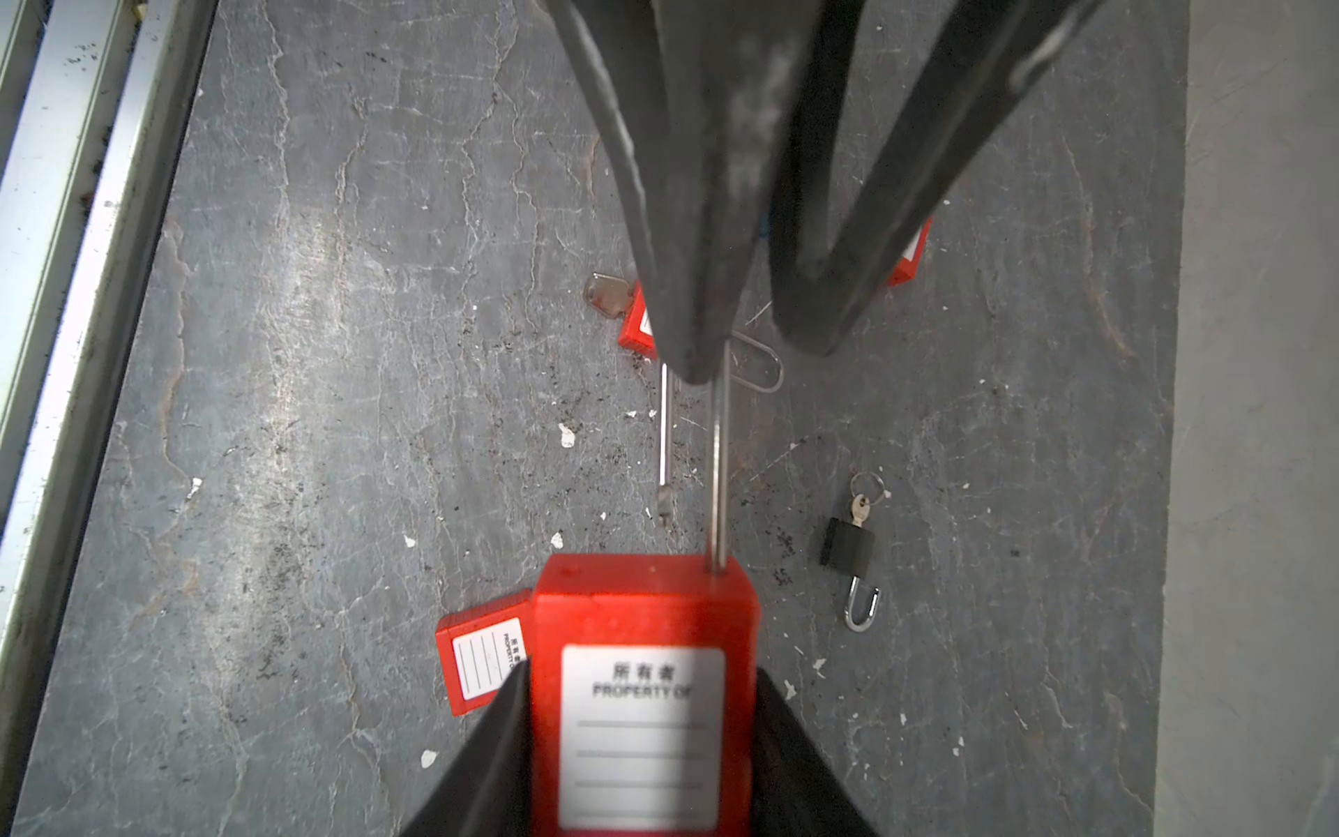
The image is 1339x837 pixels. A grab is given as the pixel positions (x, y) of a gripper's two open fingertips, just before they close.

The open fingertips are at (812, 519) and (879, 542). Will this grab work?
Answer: Yes

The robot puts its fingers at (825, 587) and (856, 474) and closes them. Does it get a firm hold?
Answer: Yes

